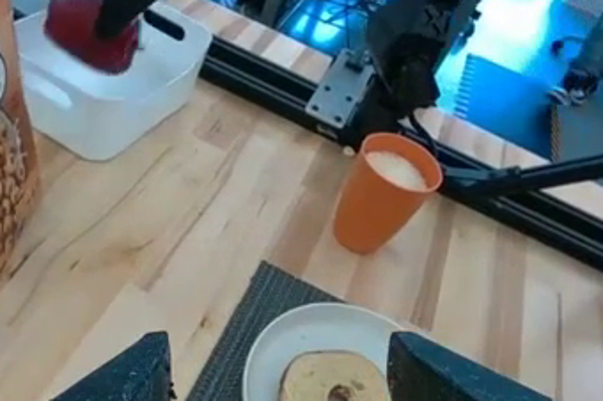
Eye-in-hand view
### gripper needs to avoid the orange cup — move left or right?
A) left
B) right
A

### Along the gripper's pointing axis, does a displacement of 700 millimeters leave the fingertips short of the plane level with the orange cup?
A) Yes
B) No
B

